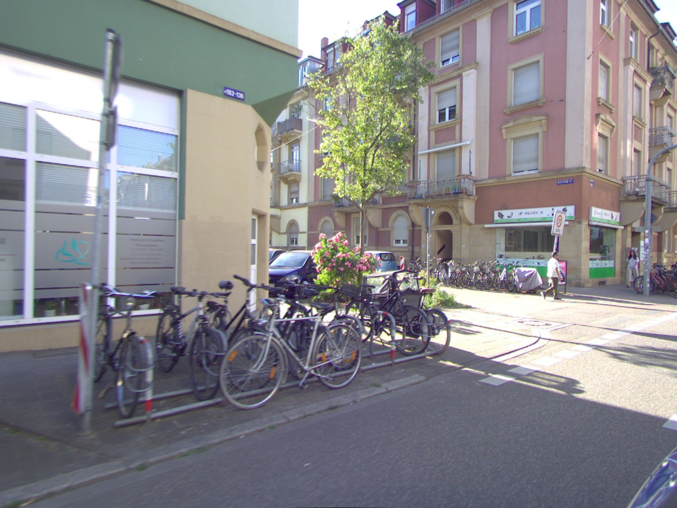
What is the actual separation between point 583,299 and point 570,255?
17.7 feet

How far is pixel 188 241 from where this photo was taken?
7060 millimetres

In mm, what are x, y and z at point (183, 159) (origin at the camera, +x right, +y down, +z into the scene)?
(-2574, -1508, 6997)

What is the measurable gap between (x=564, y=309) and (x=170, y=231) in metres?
9.73

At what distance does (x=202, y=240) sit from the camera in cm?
719

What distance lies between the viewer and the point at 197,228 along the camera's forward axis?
23.4ft

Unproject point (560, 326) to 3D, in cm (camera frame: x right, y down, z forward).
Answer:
(457, 144, 862)

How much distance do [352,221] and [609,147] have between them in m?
15.4

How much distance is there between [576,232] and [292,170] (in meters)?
21.8

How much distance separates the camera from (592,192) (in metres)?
18.4

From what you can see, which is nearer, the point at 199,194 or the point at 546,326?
the point at 199,194

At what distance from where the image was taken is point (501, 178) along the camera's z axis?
2087 centimetres

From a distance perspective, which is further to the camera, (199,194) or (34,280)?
(199,194)

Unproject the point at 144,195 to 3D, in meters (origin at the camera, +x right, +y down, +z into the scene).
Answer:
(-3.14, -0.92, 6.83)

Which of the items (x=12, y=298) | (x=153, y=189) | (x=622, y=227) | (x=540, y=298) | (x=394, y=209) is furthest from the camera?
(x=394, y=209)

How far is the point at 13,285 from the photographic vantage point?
5777mm

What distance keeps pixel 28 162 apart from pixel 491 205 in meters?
19.8

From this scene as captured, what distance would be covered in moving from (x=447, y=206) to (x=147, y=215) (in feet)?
61.7

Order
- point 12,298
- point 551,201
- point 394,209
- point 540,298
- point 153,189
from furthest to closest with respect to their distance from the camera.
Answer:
point 394,209 > point 551,201 > point 540,298 > point 153,189 > point 12,298

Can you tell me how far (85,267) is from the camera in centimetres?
631

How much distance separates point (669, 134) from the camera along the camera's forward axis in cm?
2553

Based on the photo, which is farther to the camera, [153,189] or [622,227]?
[622,227]

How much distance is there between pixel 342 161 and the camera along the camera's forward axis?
1157cm
